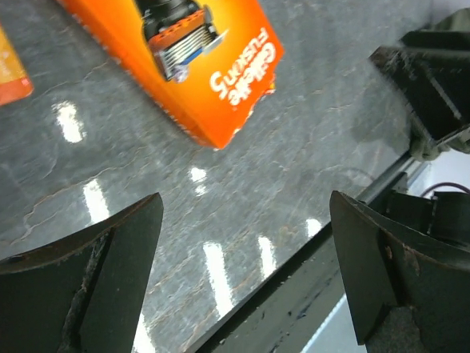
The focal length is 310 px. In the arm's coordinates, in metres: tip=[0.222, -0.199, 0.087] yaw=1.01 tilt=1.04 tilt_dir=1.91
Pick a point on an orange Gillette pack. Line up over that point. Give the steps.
Orange Gillette pack: at (190, 32)
Where the gripper would land: (156, 178)
Offset right in the picture ≈ 0.011 m
Offset up in the picture ≈ 0.090 m
Picture right, in the arm's axes = (cos(yaw), sin(yaw)) = (cos(1.01), sin(1.01)) = (0.532, 0.847)
Picture up, in the arm's axes = (-sin(yaw), cos(yaw)) = (-0.847, 0.532)
Move = offset right · picture right + offset up · picture up = 0.011 · (0.532, 0.847) + 0.090 · (-0.847, 0.532) = (-0.070, 0.057) m
Target = tip + move = (0.222, -0.199) + (-0.070, 0.057) = (0.152, -0.142) m
Distance to move = √((-0.070)² + 0.057²) = 0.090 m
Lined up already (within 0.02 m)? 0.090 ≥ 0.02, so no
